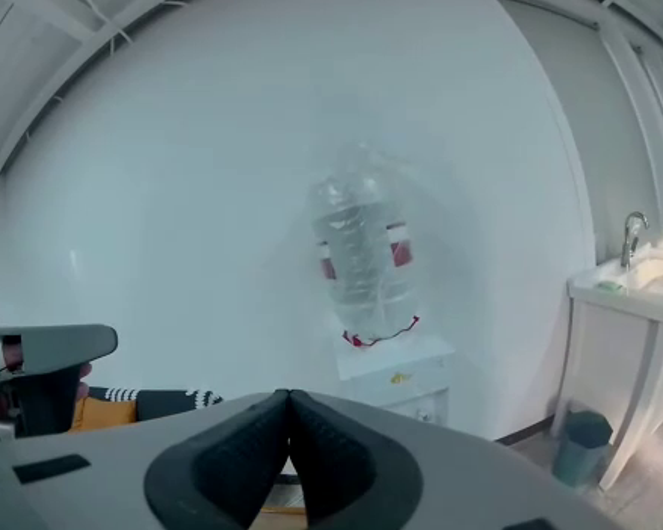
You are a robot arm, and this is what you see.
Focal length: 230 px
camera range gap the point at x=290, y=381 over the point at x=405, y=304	27cm
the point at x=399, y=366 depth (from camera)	51cm
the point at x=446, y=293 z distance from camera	79cm
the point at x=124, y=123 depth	76cm
